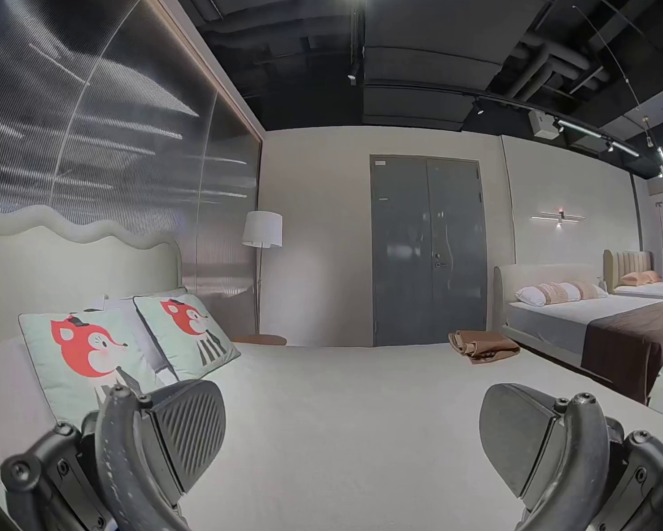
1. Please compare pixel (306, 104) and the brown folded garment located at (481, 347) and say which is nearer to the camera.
The brown folded garment located at (481, 347).
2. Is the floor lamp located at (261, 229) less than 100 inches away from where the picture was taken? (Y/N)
Y.
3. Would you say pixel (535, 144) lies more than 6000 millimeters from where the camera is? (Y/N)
N.
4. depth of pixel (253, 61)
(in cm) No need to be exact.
267 centimeters.
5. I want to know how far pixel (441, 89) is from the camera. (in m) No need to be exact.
2.08 meters.
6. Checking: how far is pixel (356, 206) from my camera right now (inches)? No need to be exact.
116 inches.
